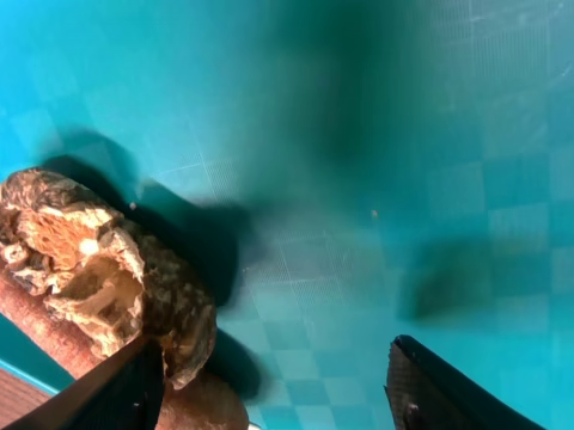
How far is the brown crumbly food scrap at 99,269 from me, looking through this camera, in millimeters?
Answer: The camera is 94 millimeters from the brown crumbly food scrap at 99,269.
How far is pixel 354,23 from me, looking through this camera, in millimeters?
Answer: The camera is 78 millimeters from pixel 354,23.
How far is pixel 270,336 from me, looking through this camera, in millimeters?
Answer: The camera is 118 millimeters from pixel 270,336.
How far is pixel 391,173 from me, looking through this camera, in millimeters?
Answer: The camera is 90 millimeters from pixel 391,173.
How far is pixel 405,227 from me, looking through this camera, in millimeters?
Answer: The camera is 96 millimeters from pixel 405,227.
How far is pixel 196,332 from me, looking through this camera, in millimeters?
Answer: The camera is 93 millimeters from pixel 196,332.
